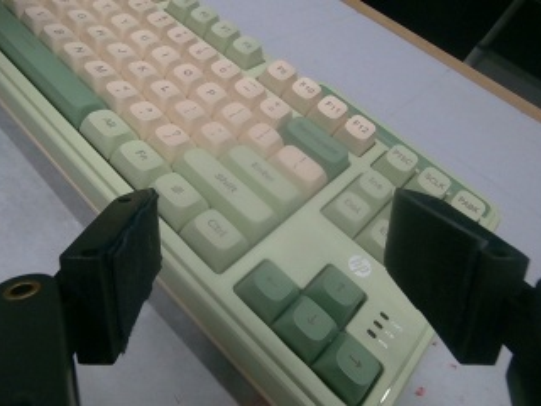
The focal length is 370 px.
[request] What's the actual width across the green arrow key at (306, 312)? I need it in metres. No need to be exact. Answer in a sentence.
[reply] From the image, the width of the green arrow key at (306, 312) is estimated at 0.02m.
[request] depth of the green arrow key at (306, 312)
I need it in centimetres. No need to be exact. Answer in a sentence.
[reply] From the viewpoint of this photo, the green arrow key at (306, 312) is 13cm away.
